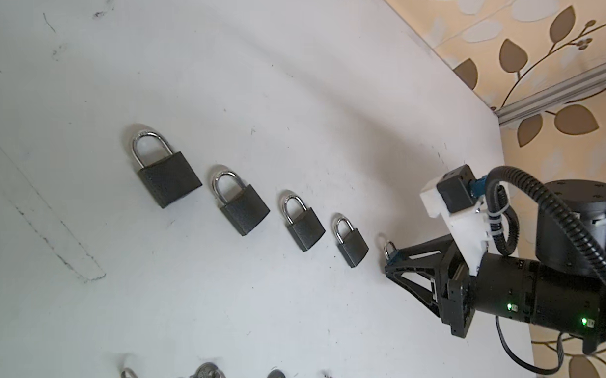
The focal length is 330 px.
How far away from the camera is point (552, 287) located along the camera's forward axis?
24.4 cm

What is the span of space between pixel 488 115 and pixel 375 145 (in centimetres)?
48.3

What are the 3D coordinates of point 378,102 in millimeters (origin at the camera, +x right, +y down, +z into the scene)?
(111, -115, 465)

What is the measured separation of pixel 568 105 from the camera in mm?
712

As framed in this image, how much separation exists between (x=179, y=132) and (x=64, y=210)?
91 millimetres

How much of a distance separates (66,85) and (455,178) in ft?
0.951

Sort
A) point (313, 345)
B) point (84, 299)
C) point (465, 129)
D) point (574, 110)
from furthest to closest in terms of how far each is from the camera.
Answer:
point (574, 110) → point (465, 129) → point (313, 345) → point (84, 299)

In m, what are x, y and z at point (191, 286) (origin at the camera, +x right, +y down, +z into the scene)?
(-0.079, 0.067, 0.257)

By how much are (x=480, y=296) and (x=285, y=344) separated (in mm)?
186

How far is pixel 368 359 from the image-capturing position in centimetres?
33.6

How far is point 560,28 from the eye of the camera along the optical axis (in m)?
0.584

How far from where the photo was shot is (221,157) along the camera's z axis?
29.8 cm

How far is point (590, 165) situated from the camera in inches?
25.39

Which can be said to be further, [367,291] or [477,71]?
[477,71]

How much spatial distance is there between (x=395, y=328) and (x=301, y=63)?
31.0 cm

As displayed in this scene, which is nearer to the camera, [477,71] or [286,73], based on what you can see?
[286,73]

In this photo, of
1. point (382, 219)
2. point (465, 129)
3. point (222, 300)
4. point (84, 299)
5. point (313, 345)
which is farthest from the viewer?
point (465, 129)

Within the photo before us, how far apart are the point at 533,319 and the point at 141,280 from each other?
31.5 centimetres

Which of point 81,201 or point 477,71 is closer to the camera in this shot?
point 81,201

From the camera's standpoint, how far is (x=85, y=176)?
0.240 metres

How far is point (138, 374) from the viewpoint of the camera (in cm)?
22.5

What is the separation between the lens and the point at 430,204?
296 mm

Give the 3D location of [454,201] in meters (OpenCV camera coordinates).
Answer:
(0.138, 0.010, 0.277)
